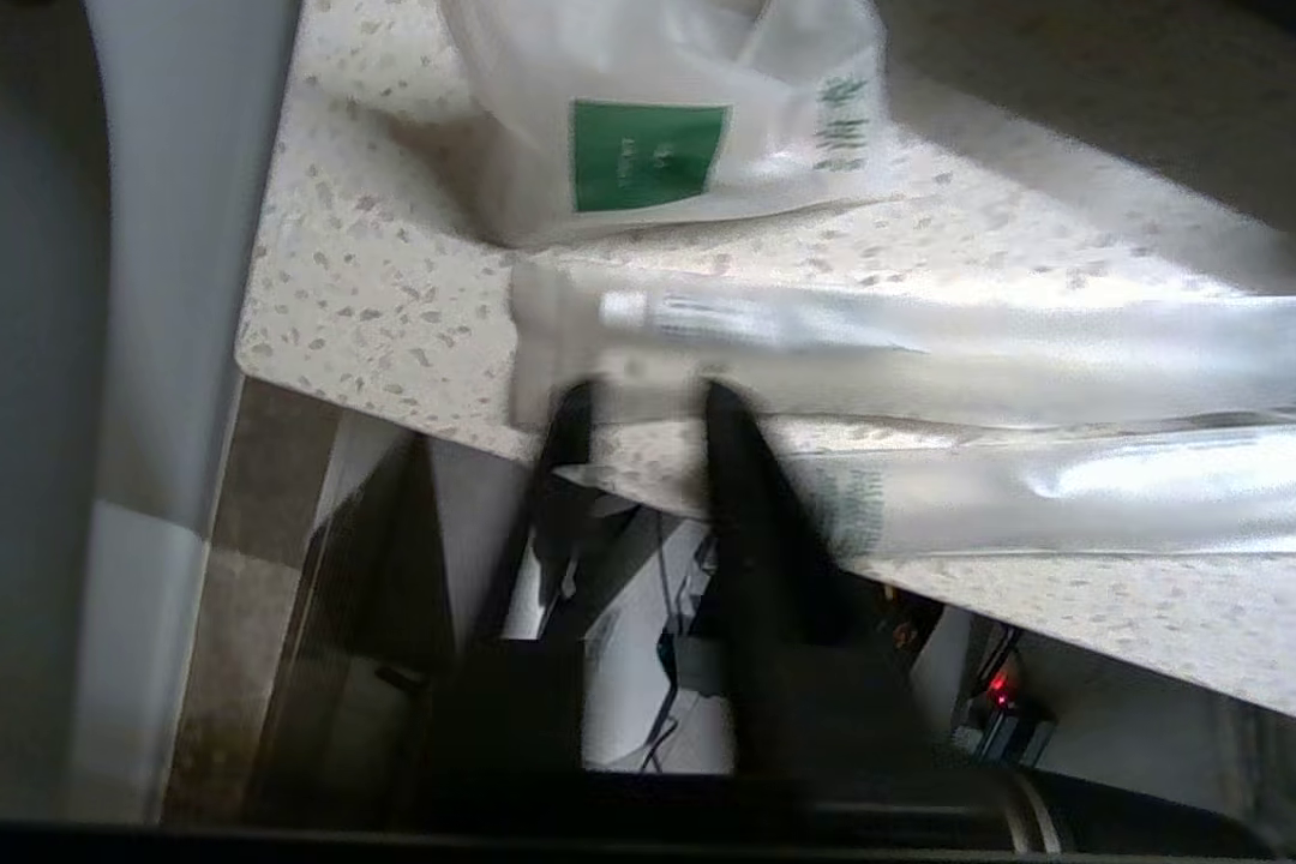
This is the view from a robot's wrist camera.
The true width of the green square @ column 647, row 145 is 28 mm.
Relative to the camera, the green square @ column 647, row 145 sits at a depth of 147 mm.
